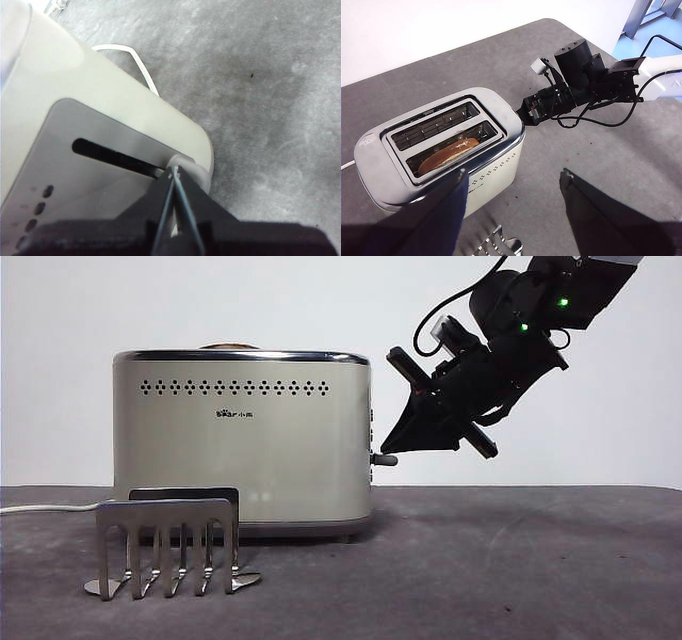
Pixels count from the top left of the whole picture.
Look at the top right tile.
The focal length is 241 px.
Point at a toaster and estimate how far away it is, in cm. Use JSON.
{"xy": [495, 166], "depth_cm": 38.9}
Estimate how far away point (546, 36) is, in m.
0.94
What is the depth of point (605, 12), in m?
1.33
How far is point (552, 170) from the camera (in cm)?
57.5
